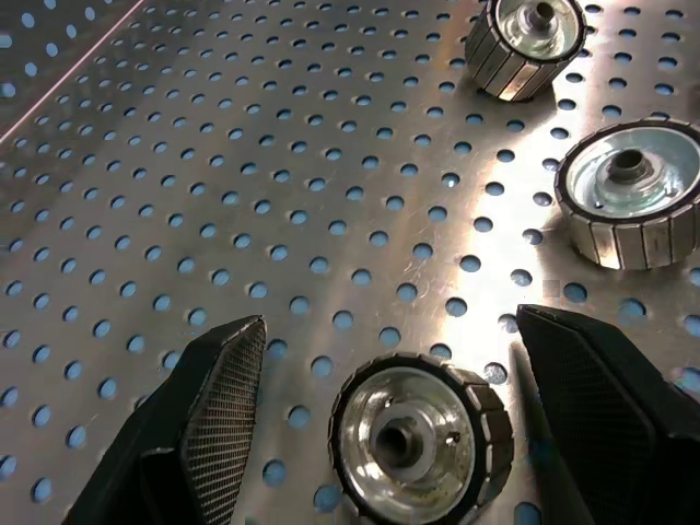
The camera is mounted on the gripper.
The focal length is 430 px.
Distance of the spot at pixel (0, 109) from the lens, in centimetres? I'd estimate 18.2 centimetres.
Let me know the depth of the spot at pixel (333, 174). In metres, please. It's 0.147 metres away.
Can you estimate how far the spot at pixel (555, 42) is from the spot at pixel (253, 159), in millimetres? Around 109 millimetres.
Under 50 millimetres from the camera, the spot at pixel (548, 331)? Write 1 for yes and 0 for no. 0
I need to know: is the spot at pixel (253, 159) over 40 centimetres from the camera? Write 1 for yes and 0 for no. 0
